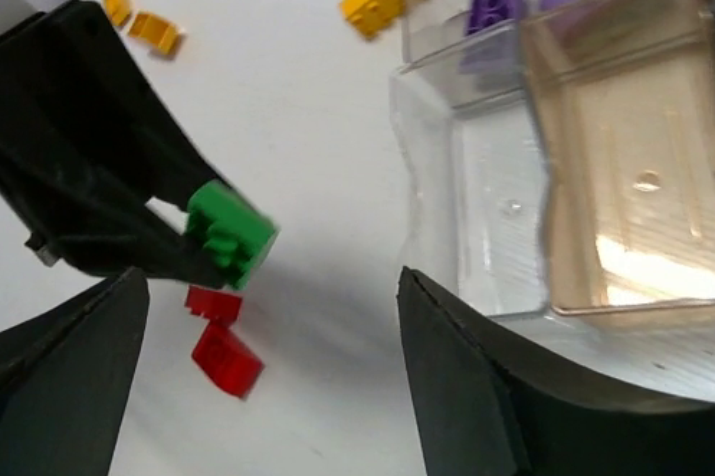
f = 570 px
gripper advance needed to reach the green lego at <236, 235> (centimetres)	4.6
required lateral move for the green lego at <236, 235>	left
